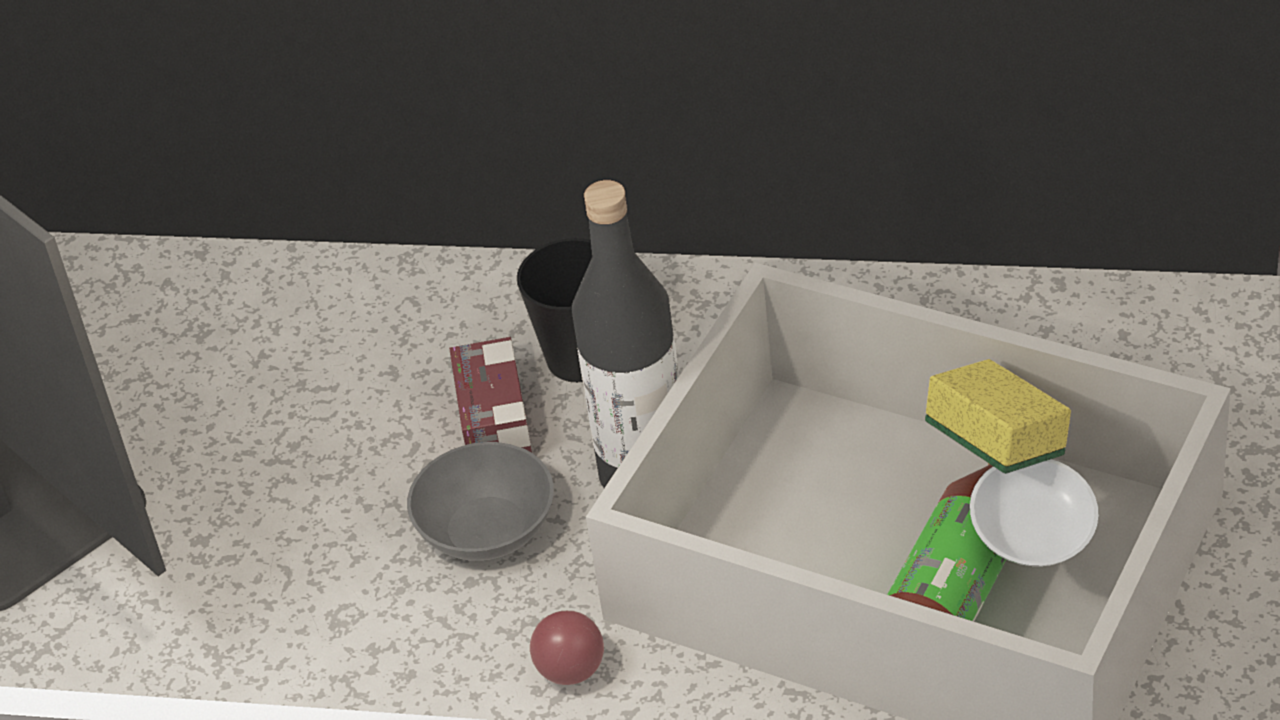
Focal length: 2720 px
What's the camera depth reading for the point at x=328, y=111?
A. 1.84 meters B. 3.85 meters C. 2.66 meters
C. 2.66 meters
distance camera the sponge near x=997, y=416
A. 0.88 meters B. 1.34 meters C. 3.14 meters D. 2.05 meters
D. 2.05 meters
Which of the bottle near x=620, y=333 or the point at x=184, y=159 is the shorter distance from the camera?
A. the bottle near x=620, y=333 B. the point at x=184, y=159
A. the bottle near x=620, y=333
Give the depth of the ball near x=566, y=647 relative to the camera.
A. 4.84 meters B. 1.33 meters C. 2.05 meters D. 3.15 meters
C. 2.05 meters
What's the range from the camera to the bowl near x=481, y=500?
A. 2.22 meters B. 4.00 meters
A. 2.22 meters
Which of the point at x=755, y=587 and the point at x=557, y=230 is the camera farther from?
A. the point at x=557, y=230 B. the point at x=755, y=587
A. the point at x=557, y=230
